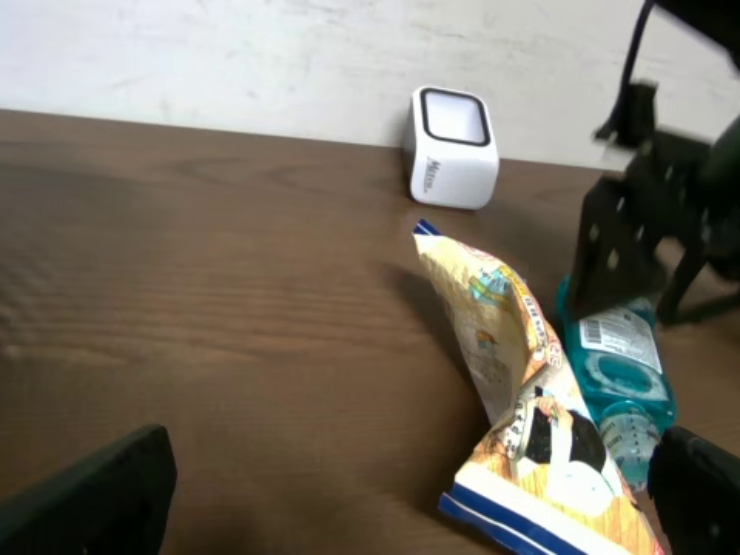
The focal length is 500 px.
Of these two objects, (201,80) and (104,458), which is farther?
(201,80)

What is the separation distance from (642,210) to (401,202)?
0.941ft

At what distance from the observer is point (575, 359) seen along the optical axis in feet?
1.051

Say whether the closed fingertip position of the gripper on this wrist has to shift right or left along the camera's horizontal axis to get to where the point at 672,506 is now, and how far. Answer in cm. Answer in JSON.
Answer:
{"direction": "right", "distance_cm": 4.6}

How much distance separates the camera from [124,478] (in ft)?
0.276

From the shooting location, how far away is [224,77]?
0.540 m

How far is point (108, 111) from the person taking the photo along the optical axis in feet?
1.775

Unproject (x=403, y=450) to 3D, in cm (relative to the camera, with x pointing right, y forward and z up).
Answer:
(1.9, 27.8, -9.7)

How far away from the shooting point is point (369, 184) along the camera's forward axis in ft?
1.733

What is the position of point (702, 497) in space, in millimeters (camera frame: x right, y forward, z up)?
(52, 74, -35)

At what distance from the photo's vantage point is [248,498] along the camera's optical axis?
244mm

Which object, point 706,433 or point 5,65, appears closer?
point 706,433

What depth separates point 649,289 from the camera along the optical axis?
23.7 centimetres

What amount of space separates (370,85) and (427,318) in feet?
1.045

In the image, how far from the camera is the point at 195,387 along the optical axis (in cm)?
29.1

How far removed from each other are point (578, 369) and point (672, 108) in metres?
0.532

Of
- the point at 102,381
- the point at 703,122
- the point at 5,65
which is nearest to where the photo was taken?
the point at 102,381

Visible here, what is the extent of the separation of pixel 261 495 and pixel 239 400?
6.0 cm

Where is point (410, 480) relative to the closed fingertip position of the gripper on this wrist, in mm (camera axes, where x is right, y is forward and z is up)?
(16, 169, -74)

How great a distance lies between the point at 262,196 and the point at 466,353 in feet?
0.845

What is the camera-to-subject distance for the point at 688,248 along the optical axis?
8.80 inches

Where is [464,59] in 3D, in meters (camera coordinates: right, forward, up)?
(0.110, 0.569, 0.251)

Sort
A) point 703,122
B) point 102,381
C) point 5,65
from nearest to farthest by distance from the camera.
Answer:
point 102,381, point 5,65, point 703,122

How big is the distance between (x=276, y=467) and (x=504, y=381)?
0.133 metres

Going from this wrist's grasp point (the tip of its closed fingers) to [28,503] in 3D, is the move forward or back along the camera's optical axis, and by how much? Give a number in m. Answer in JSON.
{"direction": "back", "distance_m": 0.026}

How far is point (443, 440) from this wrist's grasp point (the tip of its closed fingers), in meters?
0.206

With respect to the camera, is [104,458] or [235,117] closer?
[104,458]
